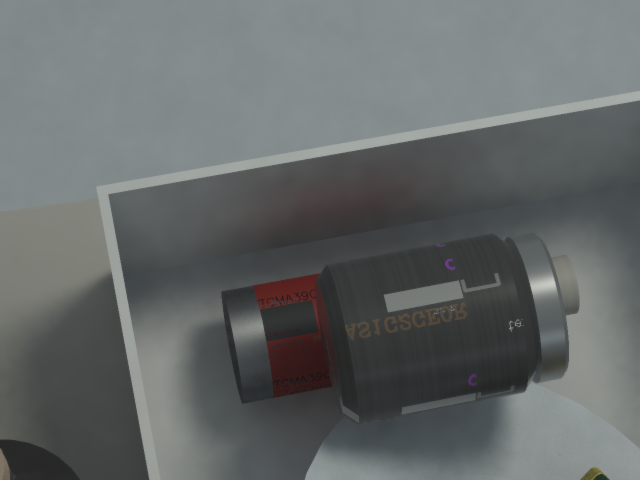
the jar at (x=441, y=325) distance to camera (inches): 32.6
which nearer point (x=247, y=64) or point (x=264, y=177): point (x=264, y=177)
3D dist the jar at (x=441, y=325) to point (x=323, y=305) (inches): 2.1
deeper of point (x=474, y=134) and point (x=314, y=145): point (x=314, y=145)
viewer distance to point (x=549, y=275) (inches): 33.0
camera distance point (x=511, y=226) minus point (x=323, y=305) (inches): 6.0
